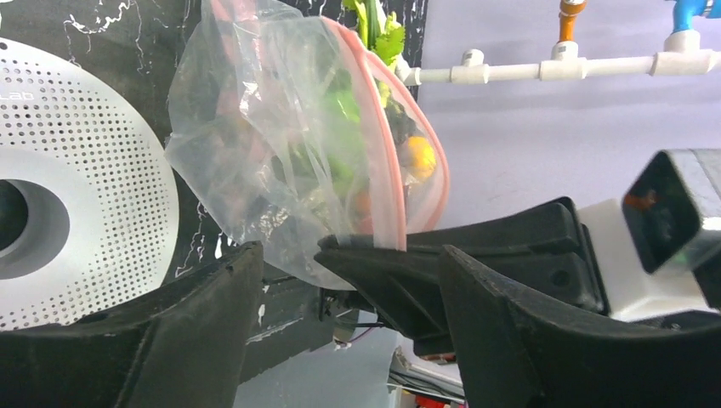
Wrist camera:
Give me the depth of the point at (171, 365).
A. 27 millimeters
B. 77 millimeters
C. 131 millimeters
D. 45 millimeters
B
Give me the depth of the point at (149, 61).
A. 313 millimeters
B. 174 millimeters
A
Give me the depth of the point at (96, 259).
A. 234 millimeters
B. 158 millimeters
A
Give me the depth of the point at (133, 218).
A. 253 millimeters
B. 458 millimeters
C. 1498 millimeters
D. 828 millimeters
A
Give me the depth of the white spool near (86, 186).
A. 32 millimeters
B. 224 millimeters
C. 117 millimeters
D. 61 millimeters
B
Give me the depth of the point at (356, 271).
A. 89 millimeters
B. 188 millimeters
B
